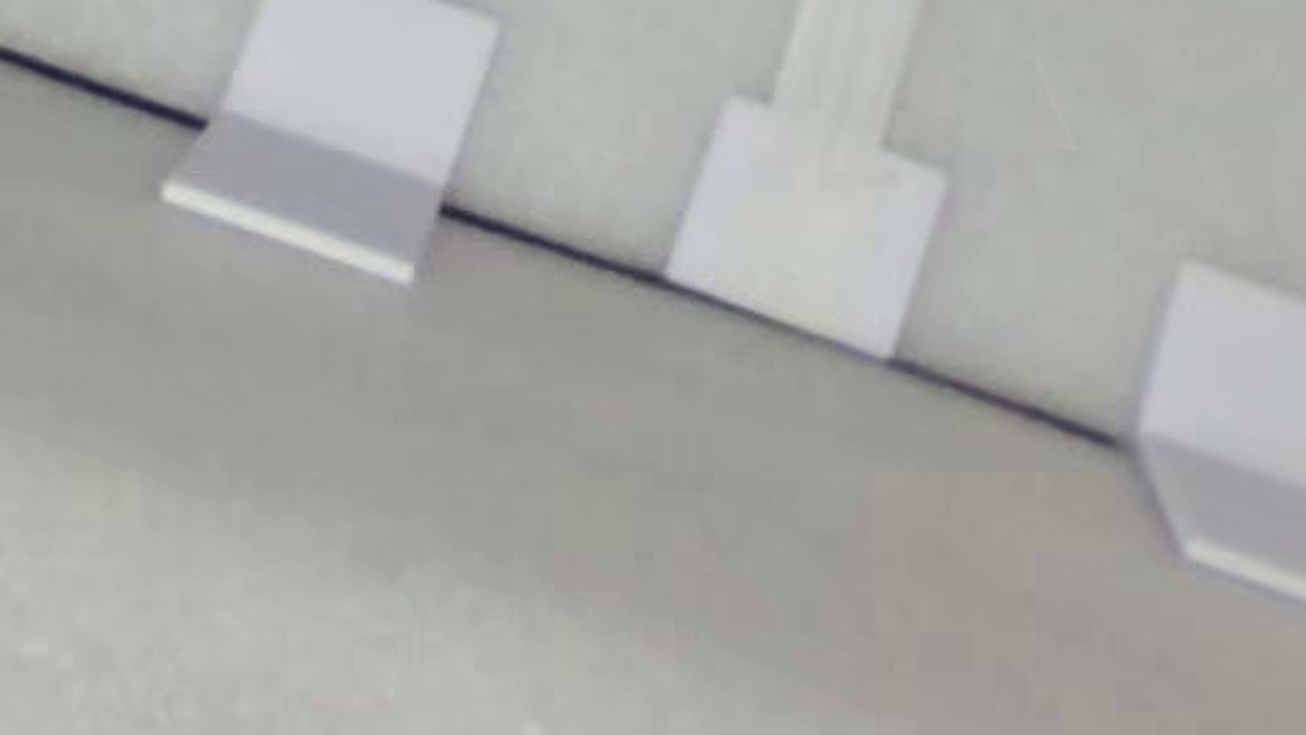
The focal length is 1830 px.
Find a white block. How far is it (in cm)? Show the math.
Pixel: (314, 169)
Edges: (234, 77), (456, 154)
Size in the image = √((456 − 234)² + (154 − 77)²) = 235 px
True size ≈ 7.5 cm
Depth = focal length × true size ÷ size in the image = 1830 × 7.5 ÷ 235 = 58.4 cm
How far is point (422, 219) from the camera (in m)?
0.547
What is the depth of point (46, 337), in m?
0.464
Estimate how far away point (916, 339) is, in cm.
56.3
